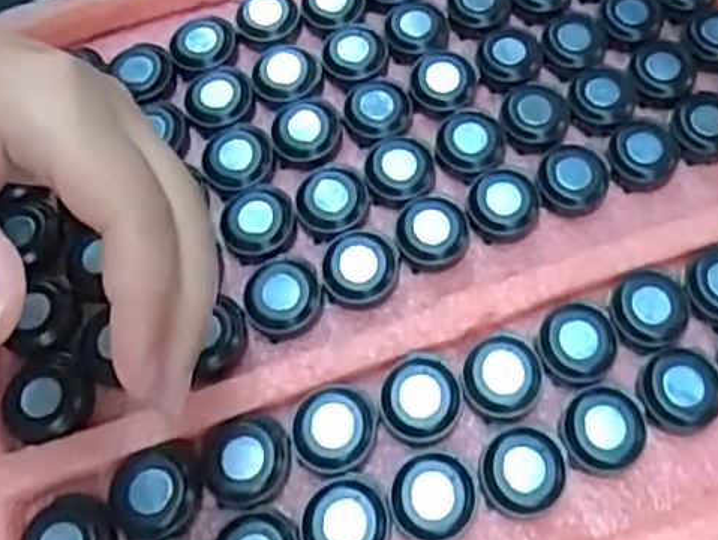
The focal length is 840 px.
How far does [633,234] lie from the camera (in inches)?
12.66

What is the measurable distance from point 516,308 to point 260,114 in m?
0.143

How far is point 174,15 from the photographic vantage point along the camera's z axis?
39.3cm

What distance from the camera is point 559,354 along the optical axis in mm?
305

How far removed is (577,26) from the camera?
14.10 inches

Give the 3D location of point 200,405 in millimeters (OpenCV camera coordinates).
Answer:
(-54, 45, 309)

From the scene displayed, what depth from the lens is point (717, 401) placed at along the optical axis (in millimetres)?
294

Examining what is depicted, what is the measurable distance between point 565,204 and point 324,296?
0.101m

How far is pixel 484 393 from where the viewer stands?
305mm

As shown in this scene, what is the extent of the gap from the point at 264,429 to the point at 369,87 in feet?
0.483

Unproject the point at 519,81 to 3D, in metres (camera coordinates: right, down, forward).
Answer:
(0.070, -0.082, 0.351)

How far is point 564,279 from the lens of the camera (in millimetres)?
316

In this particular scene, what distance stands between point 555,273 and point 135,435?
0.160 meters

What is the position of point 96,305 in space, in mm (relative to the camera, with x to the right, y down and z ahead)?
(-100, 11, 337)

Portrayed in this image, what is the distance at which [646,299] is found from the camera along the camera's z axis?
30.9 centimetres

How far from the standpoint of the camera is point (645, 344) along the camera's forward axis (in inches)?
12.09
